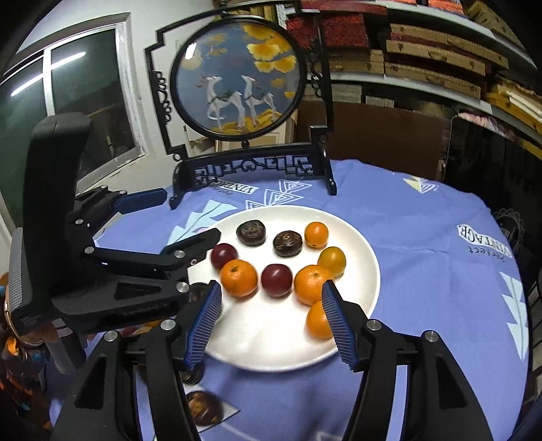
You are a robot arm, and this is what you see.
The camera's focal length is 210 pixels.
I want to know how far the spot at pixel <402, 354> is from the camera.
6.1 centimetres
i need the depth for the spot at pixel <412, 228>
30.8 centimetres
please estimate depth for the spot at pixel <125, 131>
101.4 centimetres
distance camera the spot at pixel <357, 296>
21.5 centimetres
Work out whether the spot at pixel <224, 261> or the spot at pixel <224, 90> is the more distant one.
The spot at pixel <224, 90>
Measure how far the spot at pixel <197, 172> and the spot at pixel <402, 354> are from each other.
53.3 centimetres
